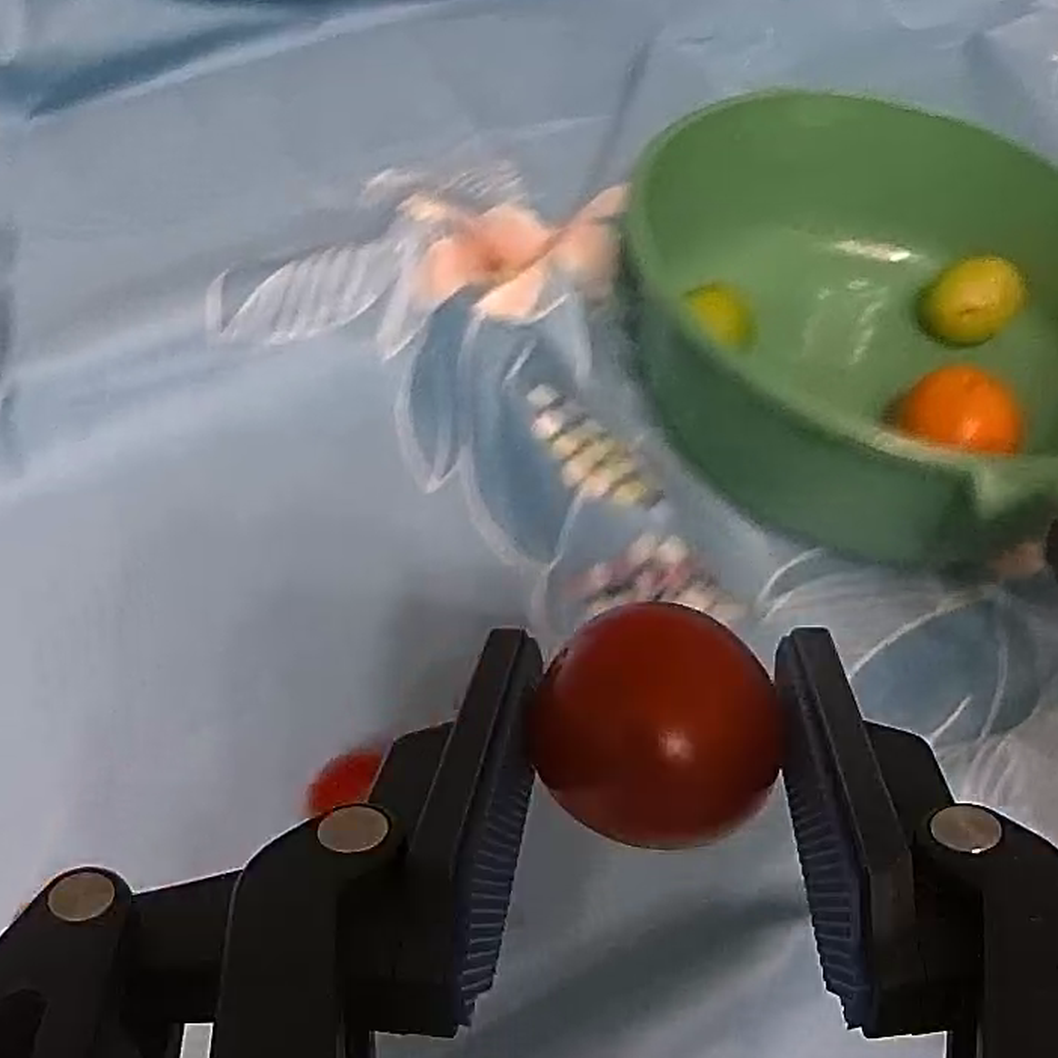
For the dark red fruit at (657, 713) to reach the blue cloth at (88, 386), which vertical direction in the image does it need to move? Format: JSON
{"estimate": "up"}
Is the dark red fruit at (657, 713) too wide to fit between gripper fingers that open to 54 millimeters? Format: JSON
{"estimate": false}
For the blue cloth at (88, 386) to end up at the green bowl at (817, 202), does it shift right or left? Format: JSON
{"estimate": "right"}
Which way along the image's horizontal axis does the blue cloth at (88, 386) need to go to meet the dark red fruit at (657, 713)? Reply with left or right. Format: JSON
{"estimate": "right"}
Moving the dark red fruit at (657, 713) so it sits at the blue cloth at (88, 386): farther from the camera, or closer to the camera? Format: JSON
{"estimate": "farther"}
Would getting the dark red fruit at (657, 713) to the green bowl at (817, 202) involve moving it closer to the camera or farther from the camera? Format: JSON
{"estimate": "farther"}
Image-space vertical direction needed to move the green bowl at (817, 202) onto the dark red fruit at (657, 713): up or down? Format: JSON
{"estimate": "down"}
